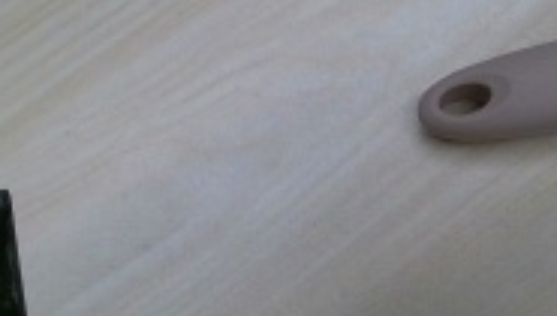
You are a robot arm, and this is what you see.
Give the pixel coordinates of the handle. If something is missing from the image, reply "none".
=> (480,100)
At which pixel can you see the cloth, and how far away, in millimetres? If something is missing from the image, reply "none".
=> none
